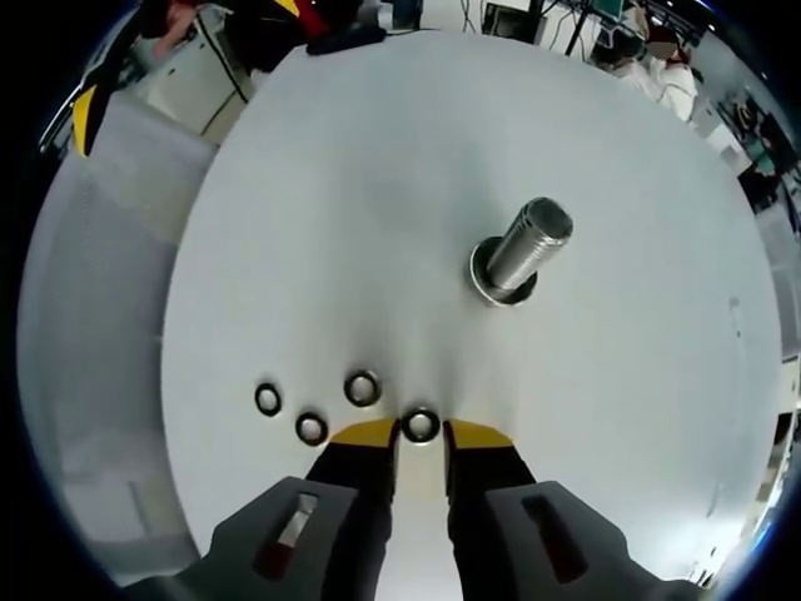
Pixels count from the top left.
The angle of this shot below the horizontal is 75°.
